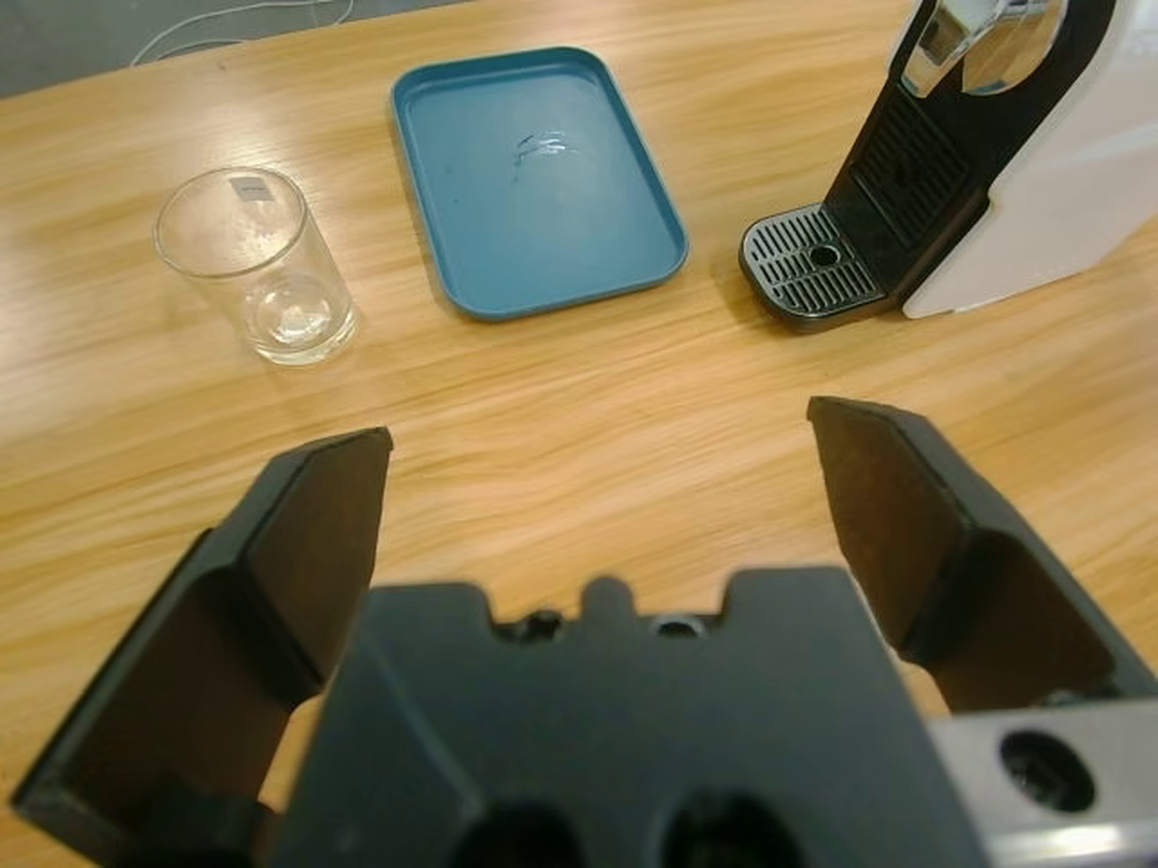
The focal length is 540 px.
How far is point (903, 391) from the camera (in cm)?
34.7
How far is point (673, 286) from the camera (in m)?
0.366
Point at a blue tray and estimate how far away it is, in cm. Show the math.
Position in the image: (549, 212)
Opposite edges: (420, 208), (645, 147)
Span in pixels = sqrt((645 - 420)^2 + (208 - 147)^2) = 233 px
Actual span: about 17.2 cm
Distance = focal length * actual span / span in pixels = 540 * 17.2 / 233 = 39.9 cm
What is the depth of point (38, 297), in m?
0.331
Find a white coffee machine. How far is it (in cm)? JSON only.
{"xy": [999, 170], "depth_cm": 25.1}
